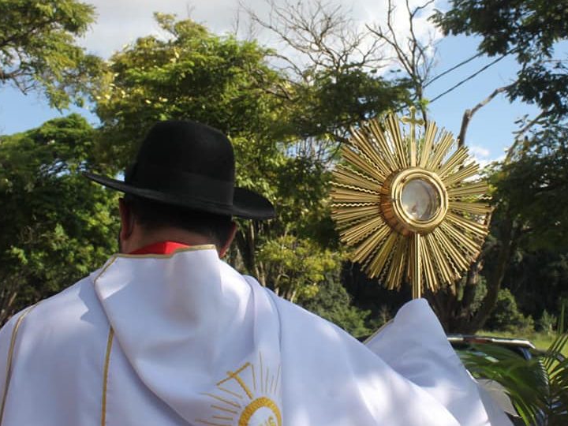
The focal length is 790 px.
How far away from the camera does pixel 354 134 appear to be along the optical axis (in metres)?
2.91

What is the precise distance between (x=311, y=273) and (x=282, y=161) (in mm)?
7516

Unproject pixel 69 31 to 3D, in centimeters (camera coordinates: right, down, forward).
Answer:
(-453, -383, 1664)

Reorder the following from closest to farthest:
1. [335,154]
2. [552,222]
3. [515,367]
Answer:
[515,367] < [552,222] < [335,154]

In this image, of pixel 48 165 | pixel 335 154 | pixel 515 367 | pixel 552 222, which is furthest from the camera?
pixel 48 165

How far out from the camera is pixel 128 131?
16.7 metres

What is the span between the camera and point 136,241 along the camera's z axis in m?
1.81

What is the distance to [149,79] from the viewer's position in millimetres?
16065

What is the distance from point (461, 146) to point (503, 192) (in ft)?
29.1

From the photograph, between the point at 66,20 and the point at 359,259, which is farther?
the point at 66,20

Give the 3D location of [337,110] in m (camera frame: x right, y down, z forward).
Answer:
(0.88, -1.70, 13.20)

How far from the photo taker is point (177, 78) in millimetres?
16028

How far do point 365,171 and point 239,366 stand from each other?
130cm

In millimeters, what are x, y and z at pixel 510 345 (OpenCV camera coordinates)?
(2050, 1202, 7204)

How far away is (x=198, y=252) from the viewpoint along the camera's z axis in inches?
66.4

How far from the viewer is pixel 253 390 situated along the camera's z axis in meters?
1.65

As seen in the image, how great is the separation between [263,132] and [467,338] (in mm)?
9332

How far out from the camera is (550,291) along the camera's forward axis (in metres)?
46.6

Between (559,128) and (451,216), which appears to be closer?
(451,216)

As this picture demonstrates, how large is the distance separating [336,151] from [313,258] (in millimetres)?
9359

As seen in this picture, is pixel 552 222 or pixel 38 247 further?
pixel 38 247

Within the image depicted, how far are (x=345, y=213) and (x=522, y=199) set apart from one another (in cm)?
926

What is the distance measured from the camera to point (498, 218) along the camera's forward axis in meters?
14.4
